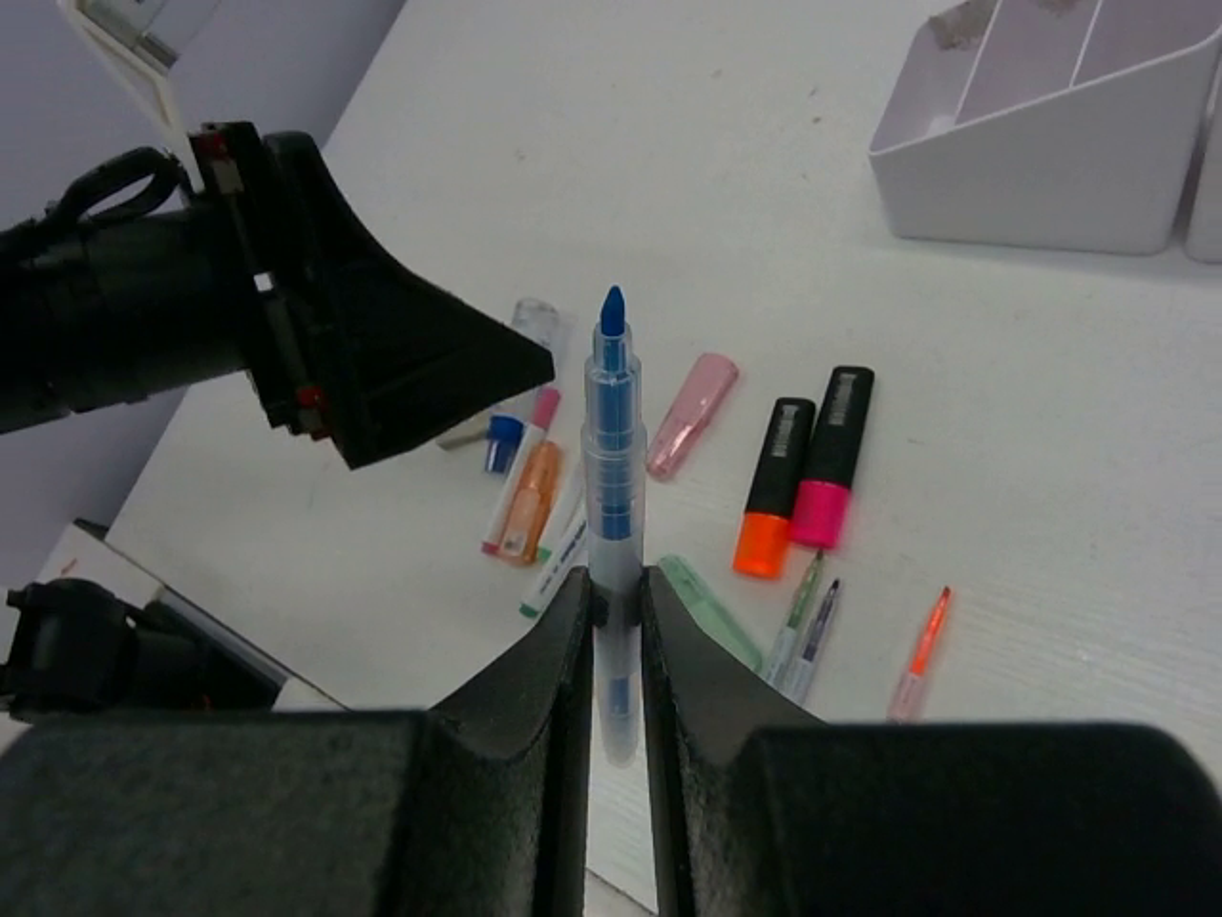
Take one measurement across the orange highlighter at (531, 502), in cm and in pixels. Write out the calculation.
Actual span ≈ 8.5 cm
Edges: (512, 563), (551, 441)
Apparent span = sqrt((551 - 512)^2 + (563 - 441)^2) = 128 px
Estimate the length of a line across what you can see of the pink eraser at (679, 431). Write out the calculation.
Actual span ≈ 8.4 cm
Edges: (653, 476), (723, 358)
Apparent span = sqrt((723 - 653)^2 + (476 - 358)^2) = 137 px
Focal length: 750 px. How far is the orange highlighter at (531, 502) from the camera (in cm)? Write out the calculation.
Depth = focal length * actual span / apparent span = 750 * 8.5 / 128 = 49.8 cm
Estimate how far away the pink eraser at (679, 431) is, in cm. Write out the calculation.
Depth = focal length * actual span / apparent span = 750 * 8.4 / 137 = 46.0 cm
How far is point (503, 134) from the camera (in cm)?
67.3
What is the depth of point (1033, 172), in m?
0.36
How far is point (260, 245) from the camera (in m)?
0.22
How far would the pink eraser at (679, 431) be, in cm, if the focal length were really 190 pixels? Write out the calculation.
Depth = focal length * actual span / apparent span = 190 * 8.4 / 137 = 11.6 cm
